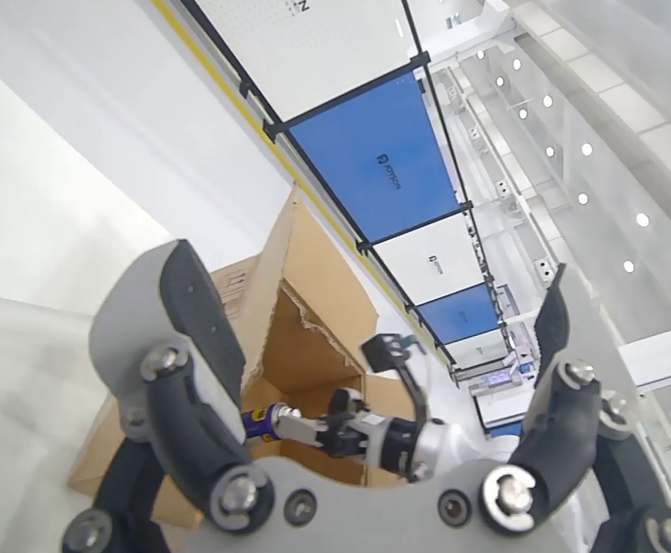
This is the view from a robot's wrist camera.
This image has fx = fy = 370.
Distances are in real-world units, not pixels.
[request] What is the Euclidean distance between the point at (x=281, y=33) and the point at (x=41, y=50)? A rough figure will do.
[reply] 1.3m
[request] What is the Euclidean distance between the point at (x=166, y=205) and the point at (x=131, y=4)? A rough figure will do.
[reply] 1.0m
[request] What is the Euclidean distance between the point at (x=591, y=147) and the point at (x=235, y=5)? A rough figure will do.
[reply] 9.5m
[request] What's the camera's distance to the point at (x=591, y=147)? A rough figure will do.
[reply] 8.2m
